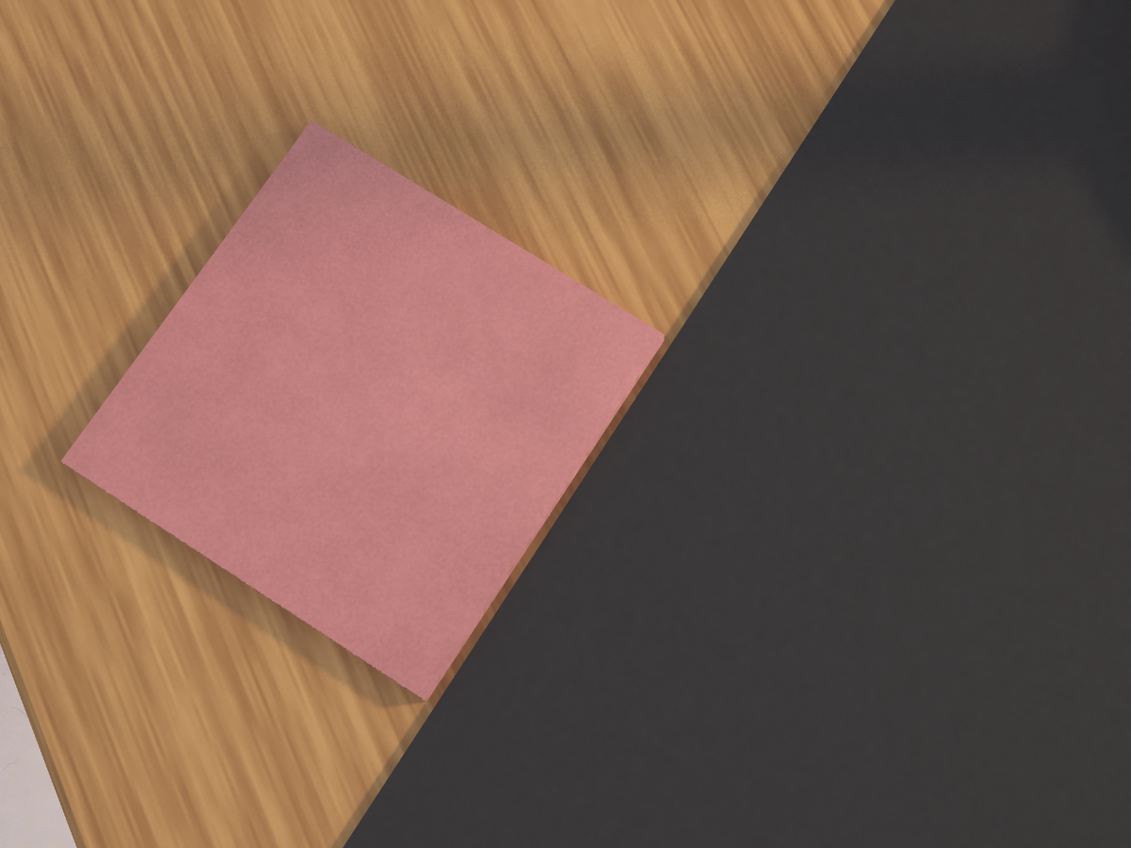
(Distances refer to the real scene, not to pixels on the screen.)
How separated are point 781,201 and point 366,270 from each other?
80mm

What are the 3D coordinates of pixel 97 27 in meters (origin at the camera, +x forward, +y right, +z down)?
(0.343, -0.093, -0.078)

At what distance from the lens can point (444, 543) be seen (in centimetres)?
31.3

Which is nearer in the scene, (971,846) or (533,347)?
(971,846)

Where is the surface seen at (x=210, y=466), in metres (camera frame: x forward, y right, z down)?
(0.316, -0.065, 0.008)

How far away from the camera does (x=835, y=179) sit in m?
0.333

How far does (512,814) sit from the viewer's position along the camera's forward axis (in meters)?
0.303

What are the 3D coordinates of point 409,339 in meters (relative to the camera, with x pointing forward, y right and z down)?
(0.322, -0.029, -0.016)

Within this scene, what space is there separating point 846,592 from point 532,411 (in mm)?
66

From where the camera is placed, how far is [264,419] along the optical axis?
0.319 m

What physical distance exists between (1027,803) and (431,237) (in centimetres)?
14.9

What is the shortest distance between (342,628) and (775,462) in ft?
0.276

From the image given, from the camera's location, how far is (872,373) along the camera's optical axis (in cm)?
32.3

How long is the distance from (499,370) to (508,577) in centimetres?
3.8

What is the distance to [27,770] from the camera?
1.201m

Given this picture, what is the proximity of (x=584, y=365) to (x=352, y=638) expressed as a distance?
0.065 metres

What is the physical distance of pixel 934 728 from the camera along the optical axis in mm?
307

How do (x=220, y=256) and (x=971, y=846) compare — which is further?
(x=220, y=256)

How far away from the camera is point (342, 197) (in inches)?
12.98

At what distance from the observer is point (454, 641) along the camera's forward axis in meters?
0.308
